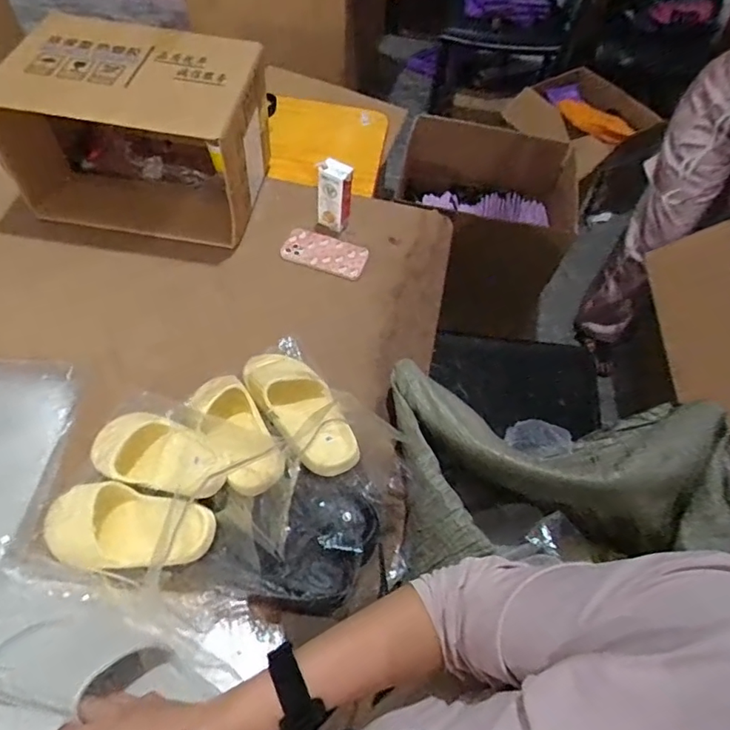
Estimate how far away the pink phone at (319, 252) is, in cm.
99.2
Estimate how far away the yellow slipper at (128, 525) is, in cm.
67.0
